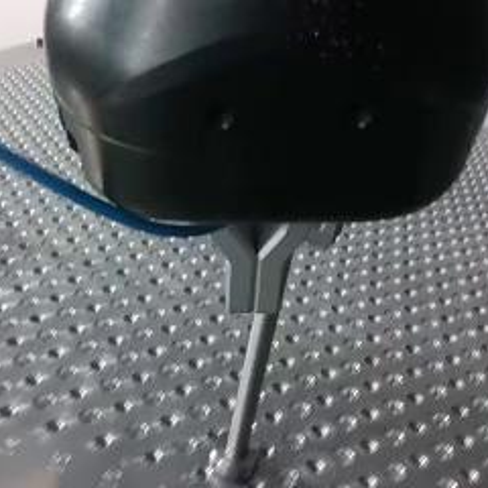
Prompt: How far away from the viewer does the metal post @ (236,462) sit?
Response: 23.0 cm

